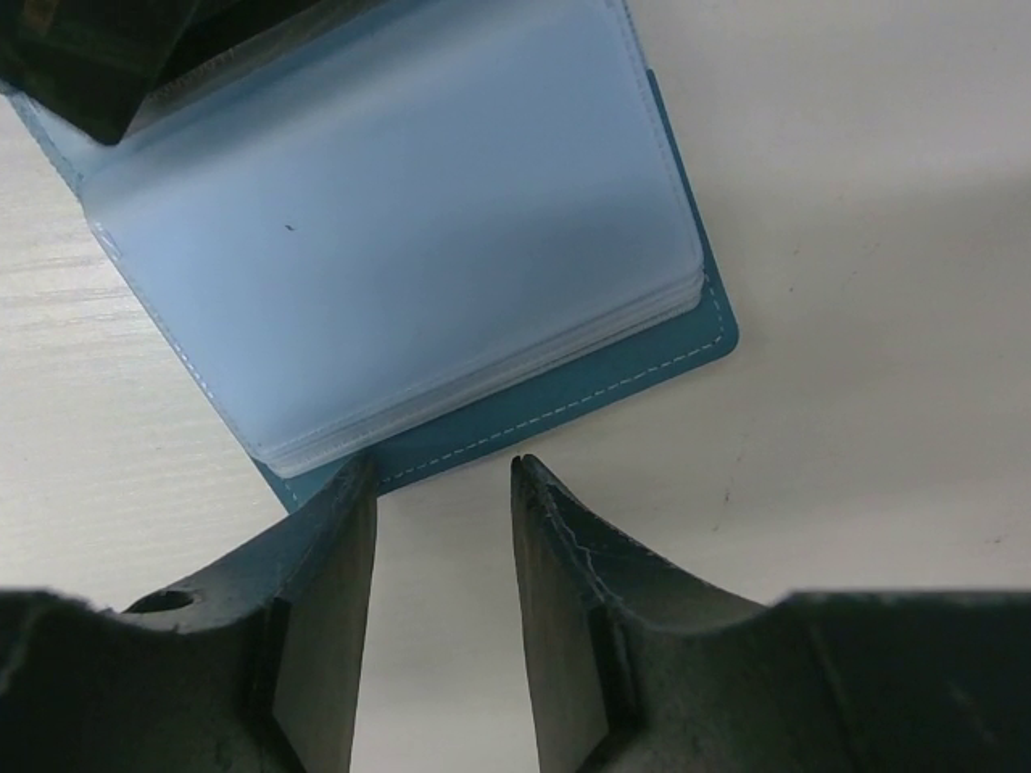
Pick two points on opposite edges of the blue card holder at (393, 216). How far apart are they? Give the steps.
Actual size ≈ 9.8 cm
Edge pixels: (147, 309), (672, 136)
Size in the image = √((672 − 147)² + (309 − 136)²) = 553 px
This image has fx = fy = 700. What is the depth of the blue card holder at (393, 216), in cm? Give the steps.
Distance from the camera = focal length × actual size / size in the image = 700 × 9.8 / 553 = 12.4 cm
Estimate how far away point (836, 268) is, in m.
0.147
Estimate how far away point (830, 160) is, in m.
0.138
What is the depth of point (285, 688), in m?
0.066
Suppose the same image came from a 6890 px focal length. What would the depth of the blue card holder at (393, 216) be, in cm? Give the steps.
Distance from the camera = focal length × actual size / size in the image = 6890 × 9.8 / 553 = 122.1 cm
